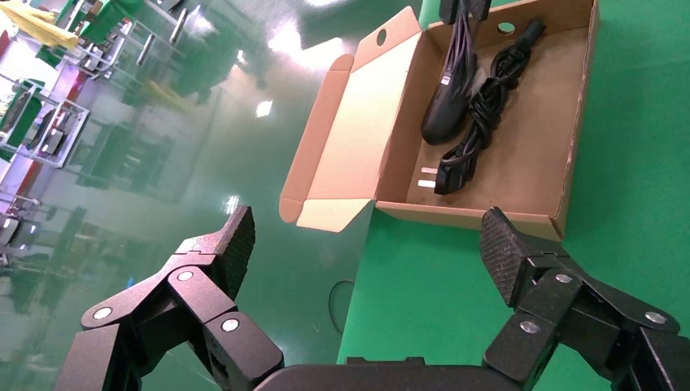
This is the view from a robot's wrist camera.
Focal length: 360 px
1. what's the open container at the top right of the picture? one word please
box
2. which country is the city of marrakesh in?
morocco
3. Based on this photo, what's the distance between the point at x=626, y=87 and the point at x=445, y=116? (Unit: inches) No need to be exact.
roughly 6 in
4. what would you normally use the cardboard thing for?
it's normally used for packing, storing or shipping things.
5. How much farther from the camera is the point at x=445, y=116 than the point at x=231, y=315? (Unit: inches) No need to be exact.
roughly 12 in
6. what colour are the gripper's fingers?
the gripper's fingers are black.
